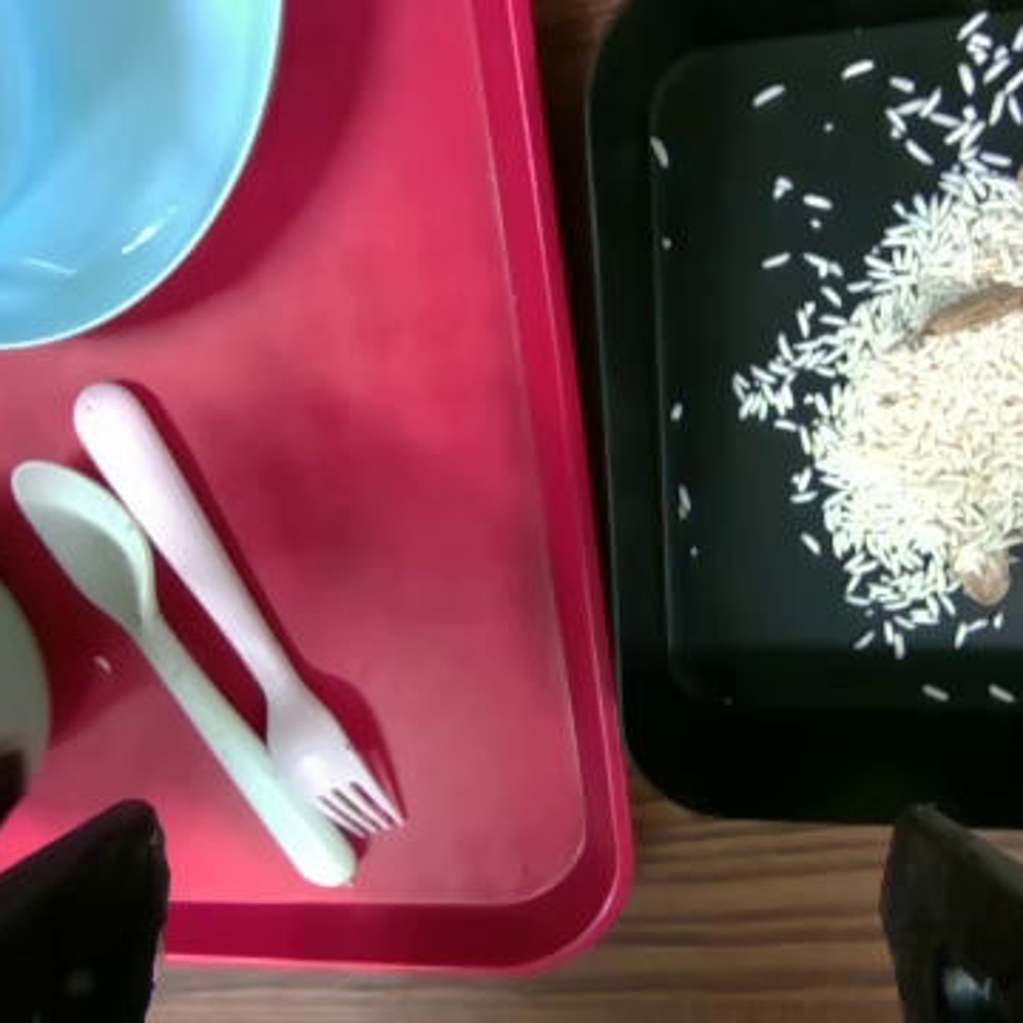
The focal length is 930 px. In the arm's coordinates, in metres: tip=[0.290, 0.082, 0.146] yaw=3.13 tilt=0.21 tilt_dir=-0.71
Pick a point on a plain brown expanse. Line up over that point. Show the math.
Plain brown expanse: pixel (743, 942)
Spot straight below the gripper: (615, 507)
Error right in the picture ≈ 0.042 m
Error up in the picture ≈ -0.146 m
Picture right, in the arm's axes = (cos(yaw), sin(yaw)) = (cos(3.13), sin(3.13)) = (-1.000, 0.012)
Picture up, in the arm's axes = (-sin(yaw), cos(yaw)) = (-0.012, -1.000)
Move = error right * picture right + error up * picture up = 0.042 * (-1.000, 0.012) + (-0.146) * (-0.012, -1.000) = (-0.040, 0.147) m
Goal = tip + move = (0.290, 0.082) + (-0.040, 0.147) = (0.250, 0.229) m
Distance to move = sqrt((-0.040)^2 + 0.147^2) = 0.152 m
Lined up before the move (within 0.02 m)? 0.152 >= 0.02, so no
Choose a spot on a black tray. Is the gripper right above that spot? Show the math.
Black tray: pixel (788, 726)
Spot straight below the gripper: (615, 507)
Error right in the picture ≈ 0.047 m
Error up in the picture ≈ -0.067 m
Picture right, in the arm's axes = (cos(yaw), sin(yaw)) = (cos(3.13), sin(3.13)) = (-1.000, 0.012)
Picture up, in the arm's axes = (-sin(yaw), cos(yaw)) = (-0.012, -1.000)
Move = error right * picture right + error up * picture up = 0.047 * (-1.000, 0.012) + (-0.067) * (-0.012, -1.000) = (-0.046, 0.068) m
Goal = tip + move = (0.290, 0.082) + (-0.046, 0.068) = (0.244, 0.150) m
Distance to move = sqrt((-0.046)^2 + 0.068^2) = 0.082 m
Lined up (within 0.02 m)? 0.082 >= 0.02, so no
